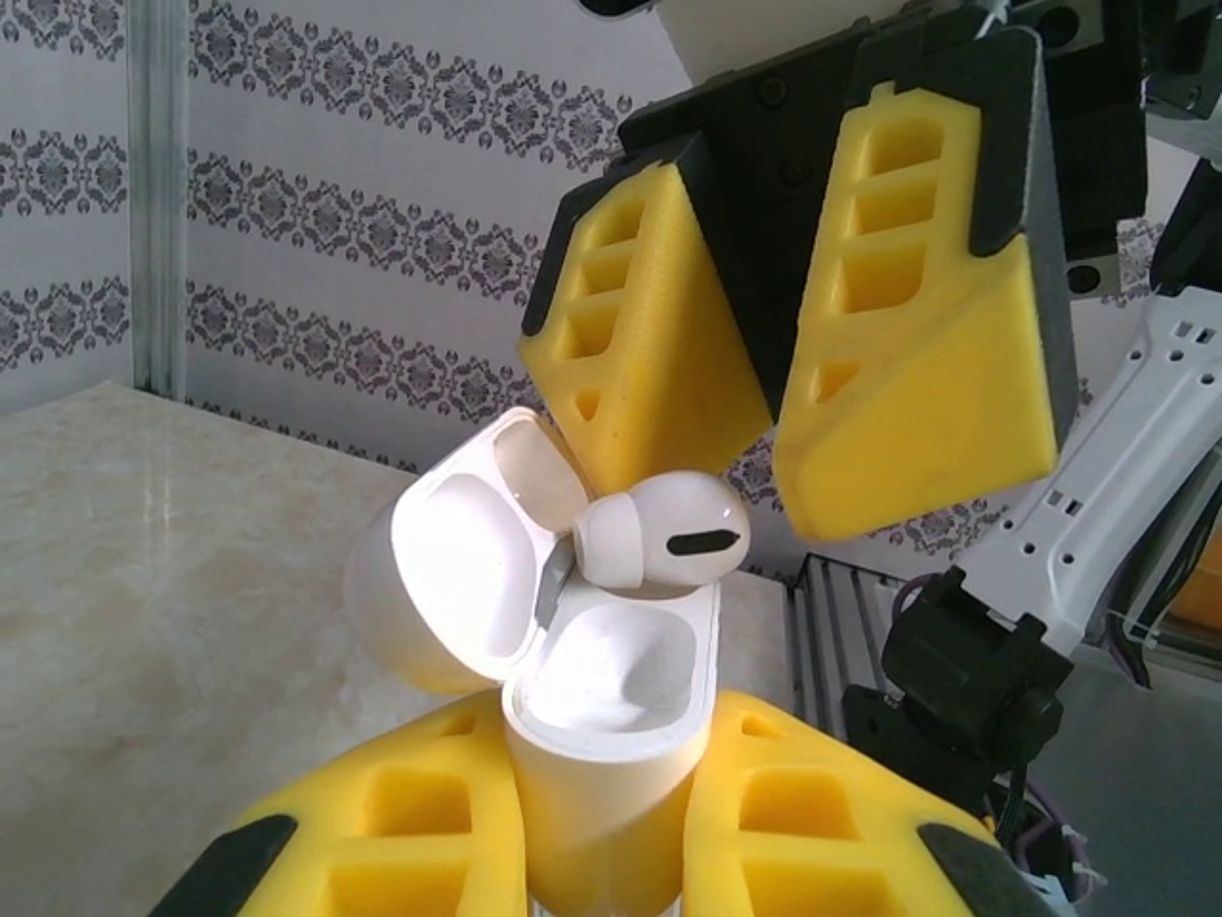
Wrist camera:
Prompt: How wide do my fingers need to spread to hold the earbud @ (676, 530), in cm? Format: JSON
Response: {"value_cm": 1.4}

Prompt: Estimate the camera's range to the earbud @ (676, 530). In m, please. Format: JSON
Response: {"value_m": 0.095}

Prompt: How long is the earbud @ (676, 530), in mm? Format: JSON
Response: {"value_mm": 22}

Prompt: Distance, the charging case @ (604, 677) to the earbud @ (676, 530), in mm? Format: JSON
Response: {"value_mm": 21}

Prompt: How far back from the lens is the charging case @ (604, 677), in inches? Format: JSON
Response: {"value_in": 3.3}

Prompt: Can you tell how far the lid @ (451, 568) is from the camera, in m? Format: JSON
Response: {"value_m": 0.076}

